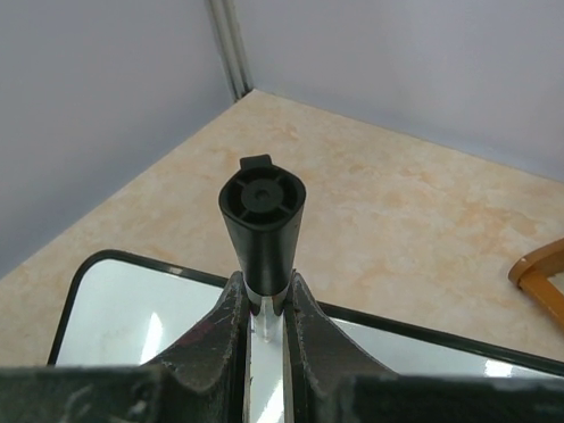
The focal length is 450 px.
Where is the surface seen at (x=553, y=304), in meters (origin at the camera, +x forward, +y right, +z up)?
(0.368, 0.228, -0.078)

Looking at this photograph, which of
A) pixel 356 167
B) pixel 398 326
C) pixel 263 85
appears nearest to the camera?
pixel 398 326

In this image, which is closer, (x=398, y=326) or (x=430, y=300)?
(x=398, y=326)

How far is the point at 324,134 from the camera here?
2.057 feet

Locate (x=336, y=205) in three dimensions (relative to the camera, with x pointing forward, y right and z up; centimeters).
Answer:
(52.5, 6.4, 0.7)

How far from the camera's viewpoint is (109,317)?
0.821 feet

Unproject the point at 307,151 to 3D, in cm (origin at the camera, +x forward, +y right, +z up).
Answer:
(60.6, 3.5, 8.1)

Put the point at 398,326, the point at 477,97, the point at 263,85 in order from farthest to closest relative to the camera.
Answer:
the point at 263,85
the point at 477,97
the point at 398,326

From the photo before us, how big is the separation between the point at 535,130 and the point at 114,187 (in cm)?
56.4

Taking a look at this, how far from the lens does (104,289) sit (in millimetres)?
255

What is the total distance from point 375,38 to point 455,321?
1.157 feet

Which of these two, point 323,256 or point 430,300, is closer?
point 430,300

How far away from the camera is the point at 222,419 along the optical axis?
0.219 ft

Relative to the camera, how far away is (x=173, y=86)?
2.254 feet

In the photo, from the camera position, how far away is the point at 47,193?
59.6 centimetres

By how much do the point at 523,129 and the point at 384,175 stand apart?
16.2cm

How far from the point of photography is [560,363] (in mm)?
185

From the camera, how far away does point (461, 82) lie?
0.517 metres

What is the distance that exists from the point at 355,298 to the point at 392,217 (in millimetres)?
115

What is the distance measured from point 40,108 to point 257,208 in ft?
1.882

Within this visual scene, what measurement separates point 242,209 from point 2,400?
4.8 cm

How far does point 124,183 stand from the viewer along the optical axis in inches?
26.81

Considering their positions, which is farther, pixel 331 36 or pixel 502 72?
pixel 331 36
